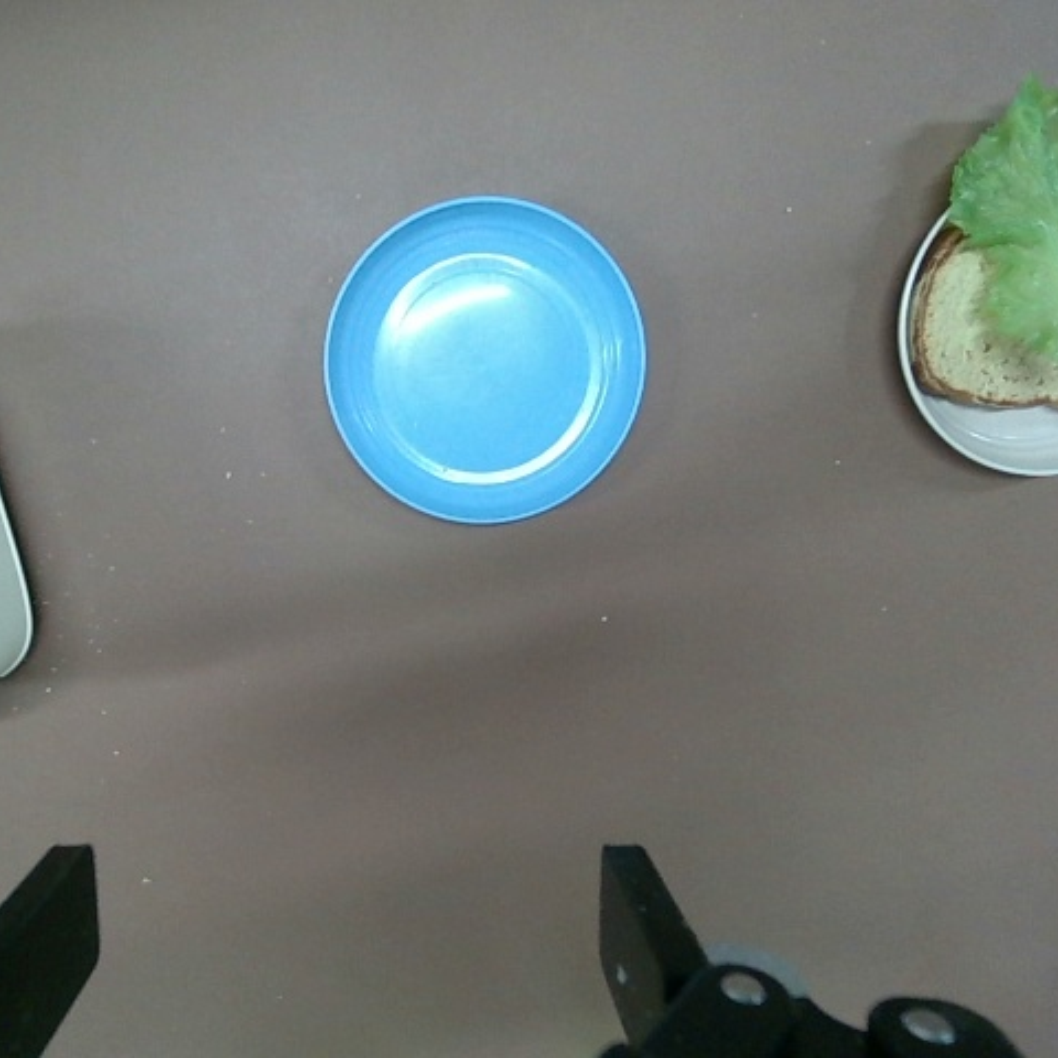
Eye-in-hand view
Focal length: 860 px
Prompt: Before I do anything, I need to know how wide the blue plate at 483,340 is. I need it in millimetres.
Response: ~199 millimetres

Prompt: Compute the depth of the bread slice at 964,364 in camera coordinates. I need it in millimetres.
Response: ~525 millimetres

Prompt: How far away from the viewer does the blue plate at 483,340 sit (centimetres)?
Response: ~54.1 centimetres

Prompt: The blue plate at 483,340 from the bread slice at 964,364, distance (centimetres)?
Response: ~29.8 centimetres

